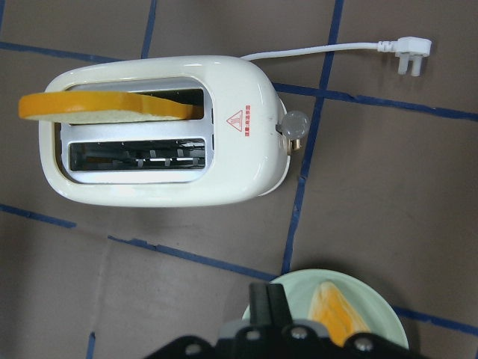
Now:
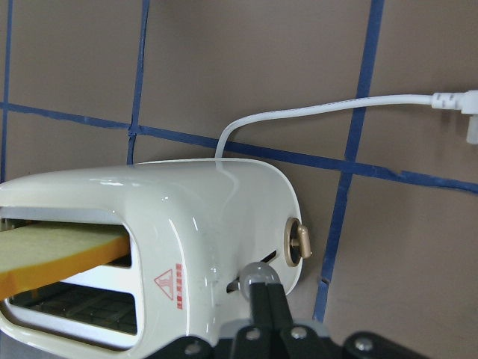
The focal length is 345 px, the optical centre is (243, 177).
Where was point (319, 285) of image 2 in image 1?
[299, 181]
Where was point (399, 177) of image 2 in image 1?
[356, 99]
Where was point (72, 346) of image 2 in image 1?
[145, 186]
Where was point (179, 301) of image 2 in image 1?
[247, 131]
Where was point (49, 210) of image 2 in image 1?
[130, 83]
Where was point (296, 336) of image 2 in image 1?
on the gripper
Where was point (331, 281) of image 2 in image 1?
[307, 177]
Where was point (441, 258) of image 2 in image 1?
[381, 152]
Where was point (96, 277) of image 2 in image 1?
[171, 130]
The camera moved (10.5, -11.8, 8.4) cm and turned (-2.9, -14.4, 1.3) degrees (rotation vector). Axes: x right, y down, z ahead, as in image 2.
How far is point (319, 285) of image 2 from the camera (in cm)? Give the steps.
In image 1: (299, 181)
Lens distortion: small
Corrected for the turn = (299, 181) rotated by (2.9, 14.4, -1.3) degrees = (394, 161)
Parallax in y = 161 − 285 = -124 px
Pixels from centre = 161 − 177 = -16 px
Depth = (focal length × move down − pixels from centre × move ahead) ÷ parallax = (345 × (-11.8) − (-16) × 8.4) ÷ (-124) = (-4071 − (-134.4)) ÷ (-124) = -3936.6 ÷ (-124) = 31.7 cm
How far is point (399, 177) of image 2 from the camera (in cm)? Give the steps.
In image 1: (356, 99)
Lens distortion: small
Corrected for the turn = (356, 99) rotated by (2.9, 14.4, -1.3) degrees = (463, 65)
Parallax in y = 65 − 177 = -112 px
Pixels from centre = 65 − 177 = -112 px
Depth = (focal length × move down − pixels from centre × move ahead) ÷ parallax = (345 × (-11.8) − (-112) × 8.4) ÷ (-112) = (-4071 − (-940.8)) ÷ (-112) = -3130.2 ÷ (-112) = 27.9 cm
